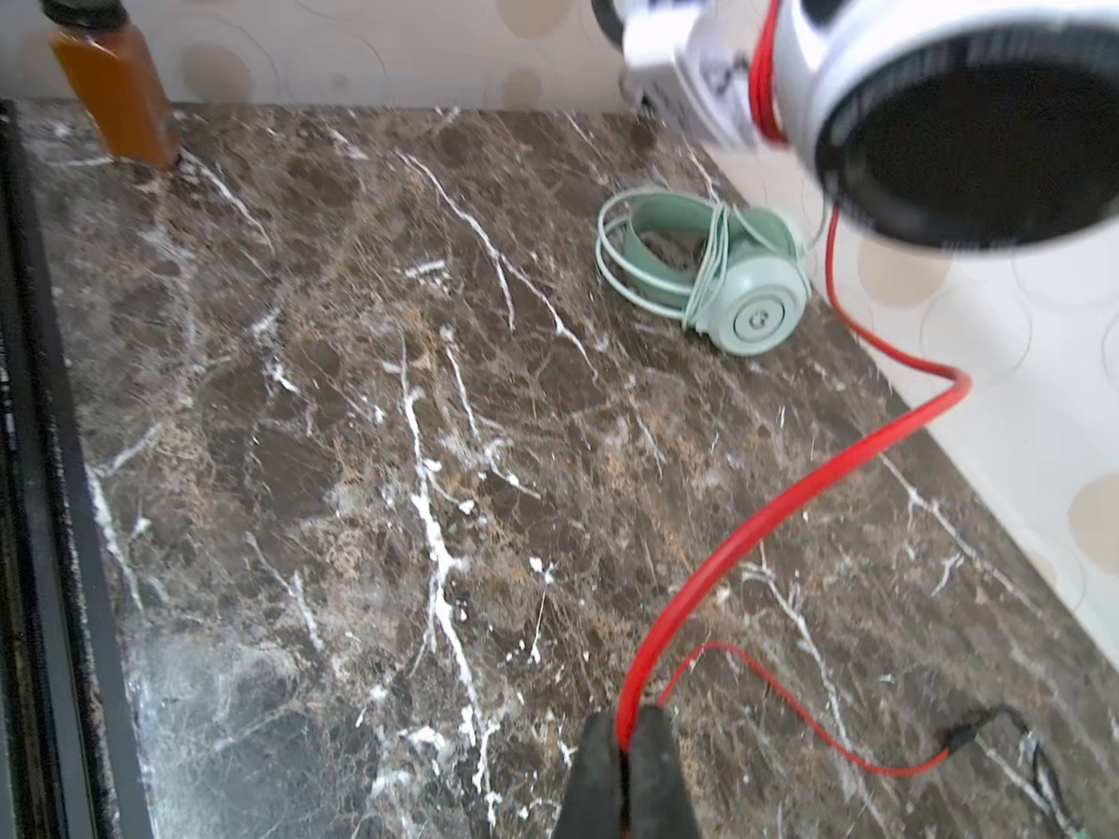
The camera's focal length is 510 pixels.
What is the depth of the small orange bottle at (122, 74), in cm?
34.6
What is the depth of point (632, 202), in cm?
61.2
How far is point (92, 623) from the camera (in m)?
0.266
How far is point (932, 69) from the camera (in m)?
0.088
